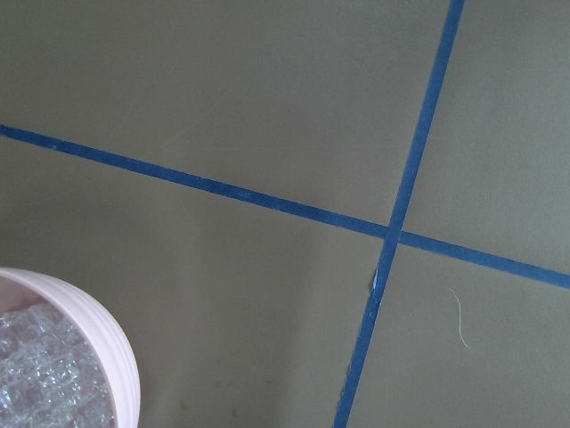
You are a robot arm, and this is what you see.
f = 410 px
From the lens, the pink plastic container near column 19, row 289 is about 321 mm away.
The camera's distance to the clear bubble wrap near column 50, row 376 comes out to 293 mm.
